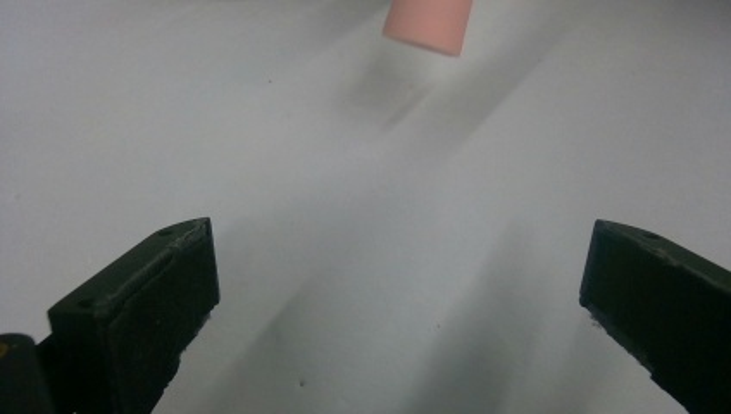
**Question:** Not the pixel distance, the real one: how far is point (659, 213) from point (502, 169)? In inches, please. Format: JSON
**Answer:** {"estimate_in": 2.5}

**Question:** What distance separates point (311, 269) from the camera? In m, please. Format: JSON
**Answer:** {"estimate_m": 0.129}

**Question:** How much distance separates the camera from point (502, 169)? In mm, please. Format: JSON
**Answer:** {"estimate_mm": 156}

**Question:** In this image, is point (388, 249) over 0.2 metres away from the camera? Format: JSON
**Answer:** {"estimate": false}

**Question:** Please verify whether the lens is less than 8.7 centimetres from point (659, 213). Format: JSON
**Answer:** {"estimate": false}

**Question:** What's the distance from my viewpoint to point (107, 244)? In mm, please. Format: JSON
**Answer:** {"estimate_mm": 130}

